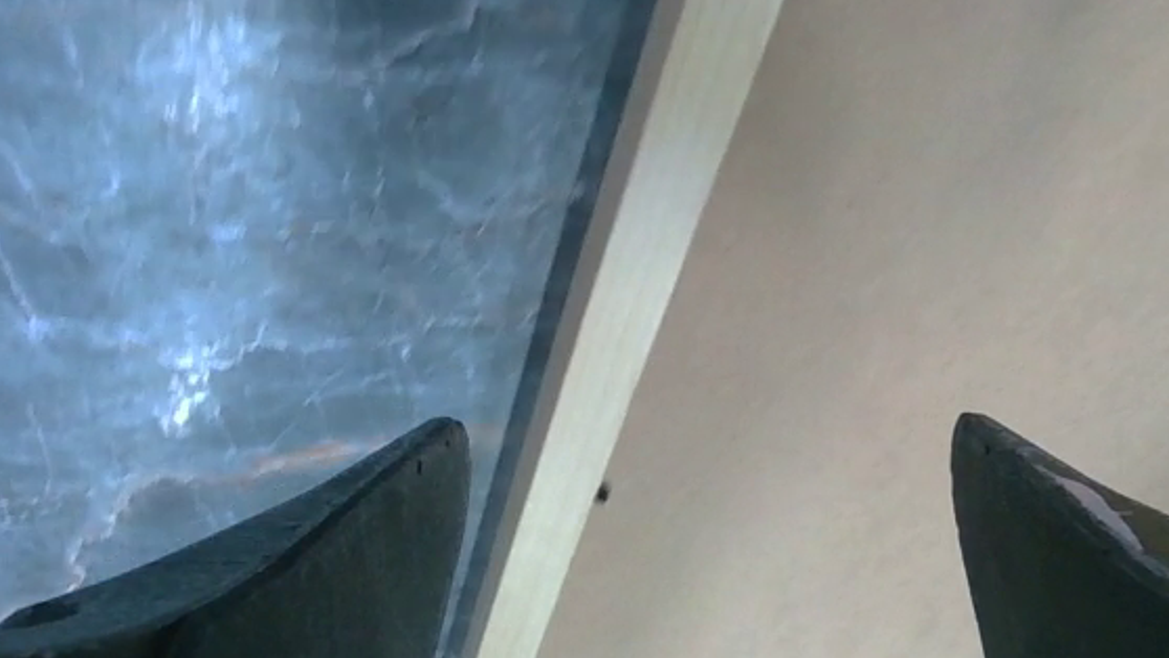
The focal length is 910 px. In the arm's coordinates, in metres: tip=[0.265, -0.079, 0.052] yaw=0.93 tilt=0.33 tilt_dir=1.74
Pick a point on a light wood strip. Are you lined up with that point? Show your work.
Light wood strip: pixel (654, 239)
Spot straight below the gripper: (662, 305)
Offset right in the image ≈ -0.001 m
Offset up in the image ≈ 0.014 m
Image right, in the arm's axes = (cos(yaw), sin(yaw)) = (cos(0.93), sin(0.93)) = (0.598, 0.802)
Image up, in the arm's axes = (-sin(yaw), cos(yaw)) = (-0.802, 0.598)
Move = offset right × image right + offset up × image up = -0.001 × (0.598, 0.802) + 0.014 × (-0.802, 0.598) = (-0.012, 0.008) m
Goal = tip + move = (0.265, -0.079) + (-0.012, 0.008) = (0.253, -0.071) m
Length of the move = √((-0.012)² + 0.008²) = 0.014 m
Lined up (within 0.02 m)? 0.014 < 0.02, so yes
